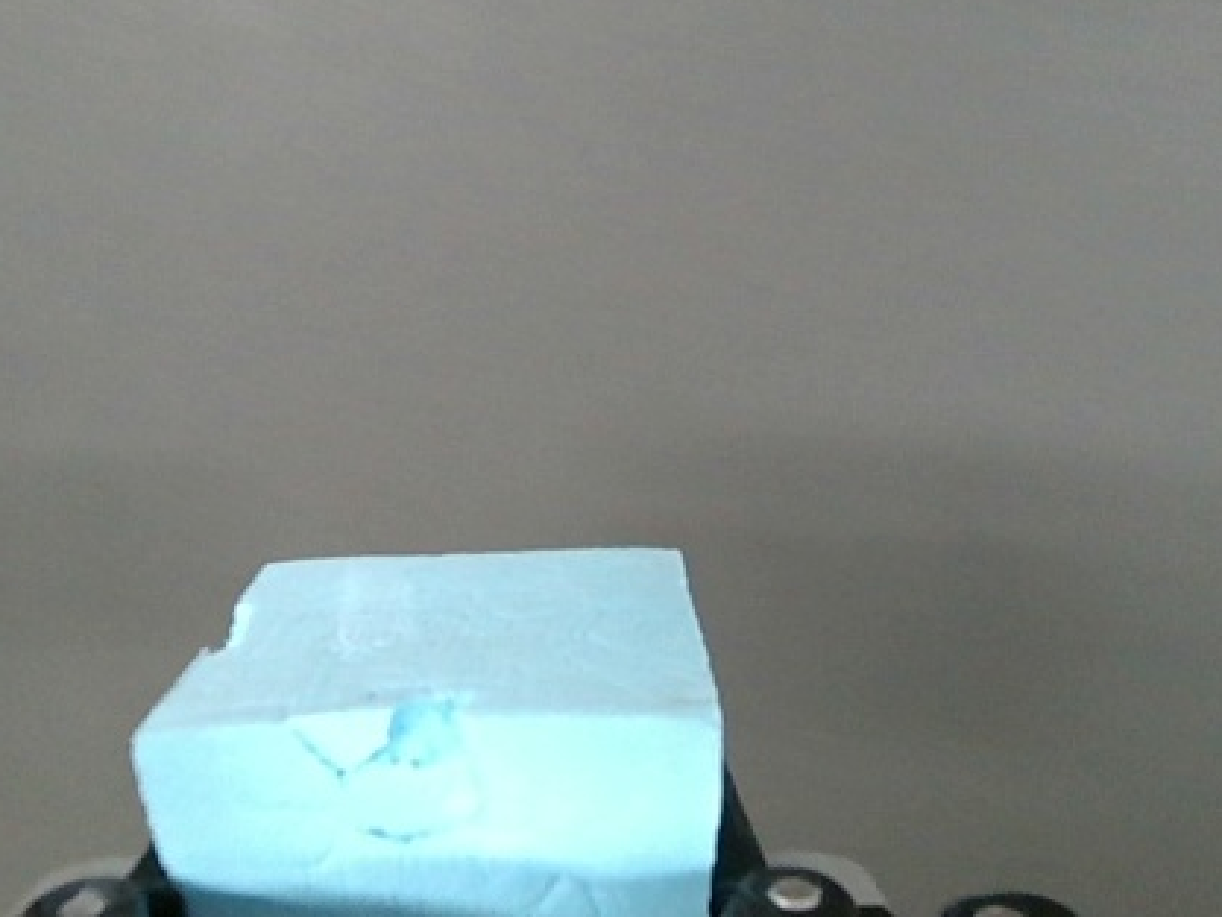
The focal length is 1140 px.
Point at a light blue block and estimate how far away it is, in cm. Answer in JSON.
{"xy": [435, 783], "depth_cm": 11.8}
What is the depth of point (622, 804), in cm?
11.8
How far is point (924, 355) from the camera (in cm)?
40.0
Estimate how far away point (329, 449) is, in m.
0.421
